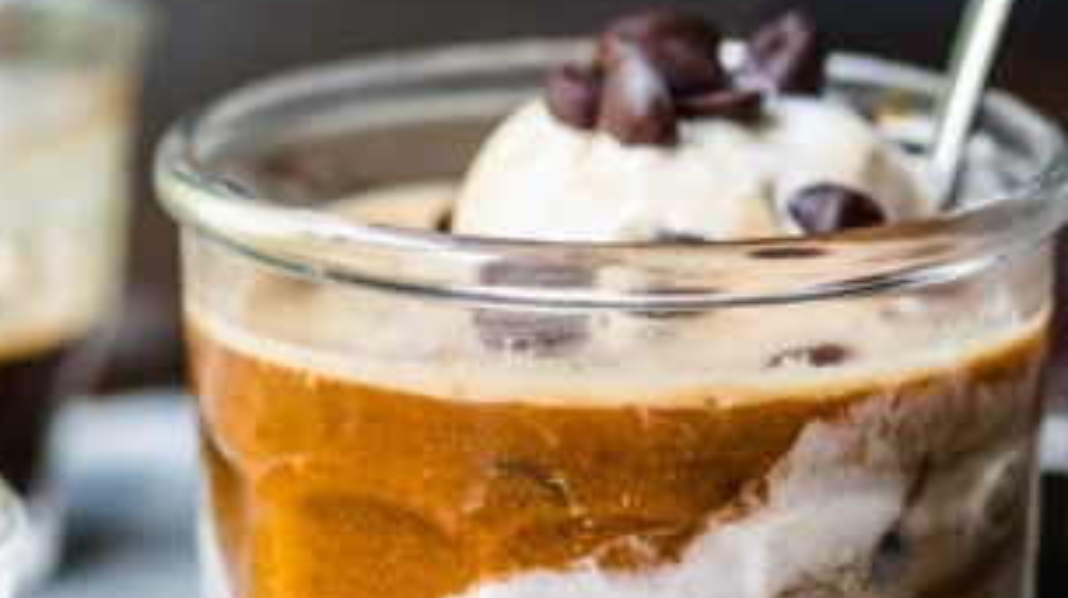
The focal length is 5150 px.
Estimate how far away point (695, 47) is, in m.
0.566
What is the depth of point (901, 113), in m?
0.608
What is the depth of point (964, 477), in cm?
54.8
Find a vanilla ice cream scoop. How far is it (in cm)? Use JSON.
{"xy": [684, 148], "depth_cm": 56.0}
